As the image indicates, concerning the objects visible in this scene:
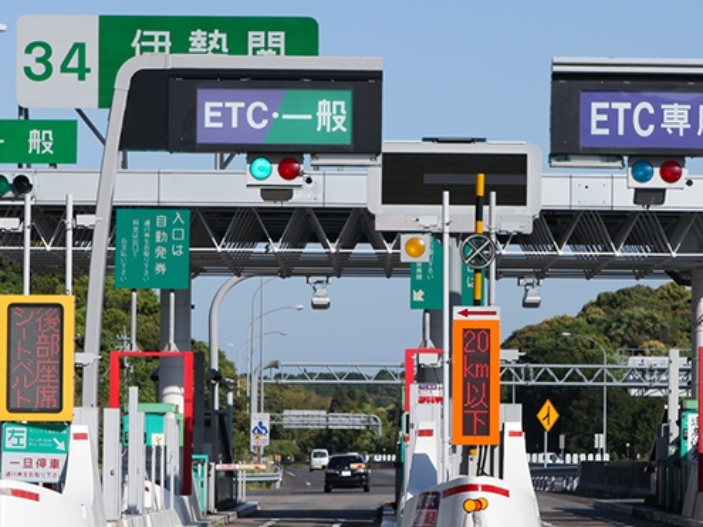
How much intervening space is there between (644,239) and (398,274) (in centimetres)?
728

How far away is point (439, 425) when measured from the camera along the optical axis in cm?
2671

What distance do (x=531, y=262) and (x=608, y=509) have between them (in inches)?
310

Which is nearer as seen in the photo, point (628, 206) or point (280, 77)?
point (280, 77)

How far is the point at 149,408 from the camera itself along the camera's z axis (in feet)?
111

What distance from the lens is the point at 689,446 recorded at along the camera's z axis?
39903 mm

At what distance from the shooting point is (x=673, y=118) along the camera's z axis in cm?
2240

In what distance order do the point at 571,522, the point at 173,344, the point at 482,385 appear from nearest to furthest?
the point at 482,385
the point at 571,522
the point at 173,344

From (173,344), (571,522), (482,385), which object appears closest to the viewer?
(482,385)

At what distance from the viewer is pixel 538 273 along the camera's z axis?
154 feet

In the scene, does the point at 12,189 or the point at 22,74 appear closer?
the point at 12,189

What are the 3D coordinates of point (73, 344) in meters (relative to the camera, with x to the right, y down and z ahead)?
(-3.54, 1.03, 21.60)

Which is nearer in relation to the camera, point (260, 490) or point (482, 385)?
point (482, 385)

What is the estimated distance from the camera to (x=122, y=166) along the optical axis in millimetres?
45016

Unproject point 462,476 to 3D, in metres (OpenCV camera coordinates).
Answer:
(1.35, 2.60, 20.36)

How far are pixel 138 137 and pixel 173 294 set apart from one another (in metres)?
22.6

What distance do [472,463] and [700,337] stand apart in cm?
2509

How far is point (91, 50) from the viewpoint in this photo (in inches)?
1753

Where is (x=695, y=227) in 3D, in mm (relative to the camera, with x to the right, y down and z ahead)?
(9265, -964, 44825)

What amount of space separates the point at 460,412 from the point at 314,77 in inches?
219

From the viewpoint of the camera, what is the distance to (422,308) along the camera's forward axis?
3484 cm

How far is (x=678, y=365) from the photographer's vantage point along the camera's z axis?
48.0 meters

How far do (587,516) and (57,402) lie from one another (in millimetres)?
23059
